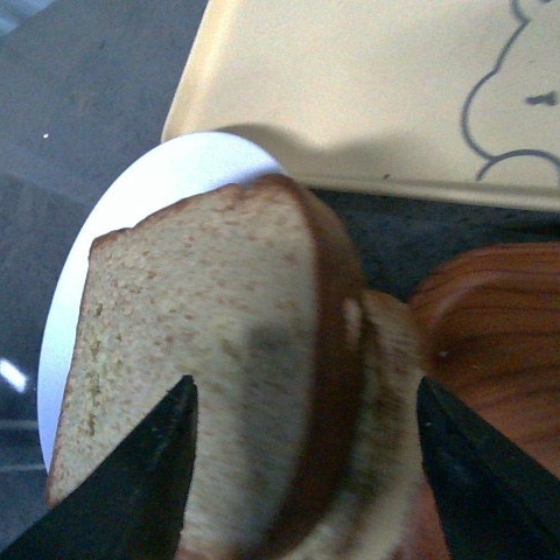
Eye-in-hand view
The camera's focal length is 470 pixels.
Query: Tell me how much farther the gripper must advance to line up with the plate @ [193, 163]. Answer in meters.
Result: approximately 0.156 m
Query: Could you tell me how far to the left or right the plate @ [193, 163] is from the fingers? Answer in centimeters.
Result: left: 4.6 cm
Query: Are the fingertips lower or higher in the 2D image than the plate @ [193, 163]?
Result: lower
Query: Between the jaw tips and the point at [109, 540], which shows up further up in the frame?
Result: the jaw tips
